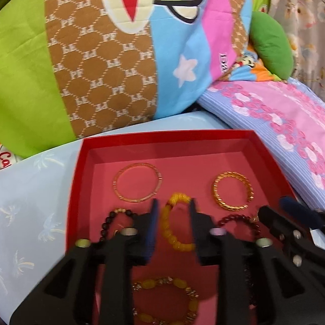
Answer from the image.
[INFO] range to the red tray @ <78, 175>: 14.3 cm
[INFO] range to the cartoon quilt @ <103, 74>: 16.7 cm
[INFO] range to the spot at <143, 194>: 18.0 cm
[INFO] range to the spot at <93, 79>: 16.6 cm
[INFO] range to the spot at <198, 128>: 26.1 cm
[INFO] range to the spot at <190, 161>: 21.3 cm
